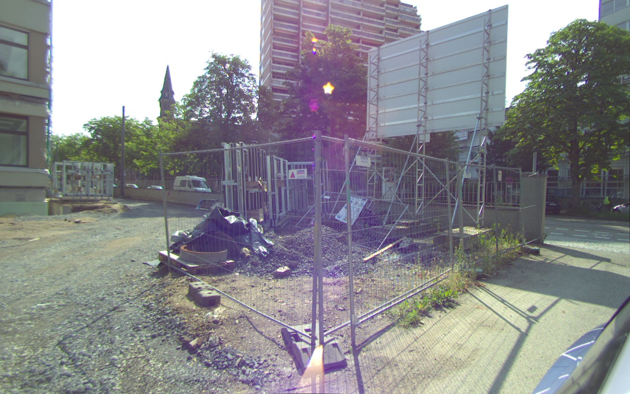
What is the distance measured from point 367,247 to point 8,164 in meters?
18.5

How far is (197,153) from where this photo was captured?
4051mm

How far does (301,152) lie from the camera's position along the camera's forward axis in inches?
1690

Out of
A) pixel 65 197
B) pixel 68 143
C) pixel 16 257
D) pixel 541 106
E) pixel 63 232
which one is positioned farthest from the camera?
pixel 68 143

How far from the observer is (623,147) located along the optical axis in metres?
25.8

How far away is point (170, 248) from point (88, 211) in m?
13.2

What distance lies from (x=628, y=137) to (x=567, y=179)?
42.1ft

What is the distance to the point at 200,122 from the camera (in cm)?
2716

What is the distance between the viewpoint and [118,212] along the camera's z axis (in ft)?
56.6

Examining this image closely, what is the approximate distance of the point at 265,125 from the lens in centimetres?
2912

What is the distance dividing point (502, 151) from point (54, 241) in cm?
3347

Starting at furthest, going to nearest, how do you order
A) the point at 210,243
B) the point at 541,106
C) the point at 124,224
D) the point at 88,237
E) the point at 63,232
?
the point at 541,106, the point at 124,224, the point at 63,232, the point at 88,237, the point at 210,243

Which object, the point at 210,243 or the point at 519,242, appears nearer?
the point at 210,243

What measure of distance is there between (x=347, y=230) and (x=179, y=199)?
1950cm

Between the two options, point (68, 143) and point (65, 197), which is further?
point (68, 143)

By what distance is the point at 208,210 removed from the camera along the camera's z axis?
5844 millimetres

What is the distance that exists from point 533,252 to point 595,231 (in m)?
9.41

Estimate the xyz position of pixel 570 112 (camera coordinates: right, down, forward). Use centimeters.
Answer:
(1807, -541, 2266)

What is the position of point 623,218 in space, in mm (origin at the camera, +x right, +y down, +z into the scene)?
(20216, 1544, 21044)

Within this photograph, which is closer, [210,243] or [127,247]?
[210,243]

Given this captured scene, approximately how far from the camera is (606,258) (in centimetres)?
742

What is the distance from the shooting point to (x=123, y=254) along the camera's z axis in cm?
700

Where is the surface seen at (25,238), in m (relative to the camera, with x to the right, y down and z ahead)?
(-7.70, 1.17, 8.78)
